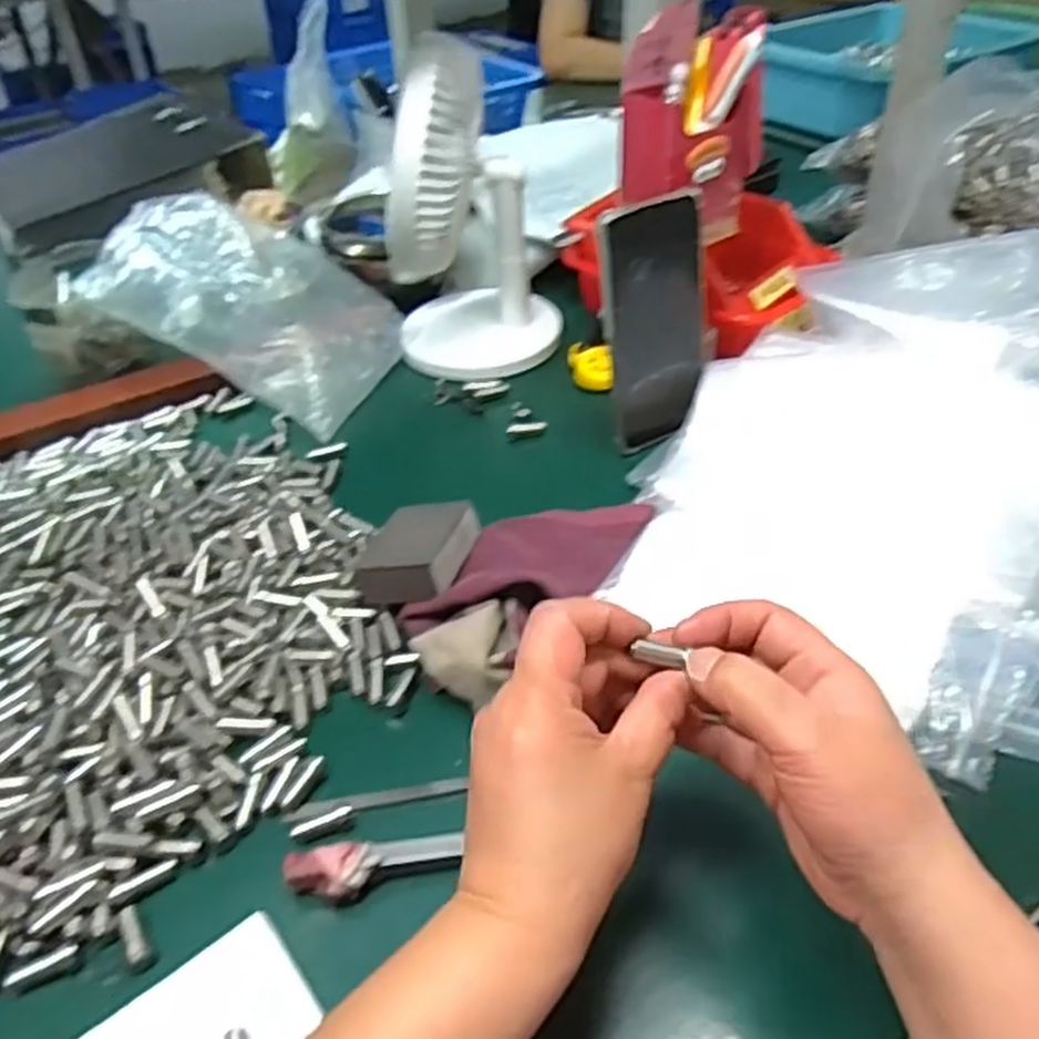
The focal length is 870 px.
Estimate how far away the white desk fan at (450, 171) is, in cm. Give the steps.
Edges: (419, 38), (513, 375)
True span ≈ 27.8 cm
Apparent span = √((513 − 419)² + (375 − 38)²) = 350 px
Depth = focal length × true span ÷ apparent span = 870 × 27.8 ÷ 350 = 69.1 cm
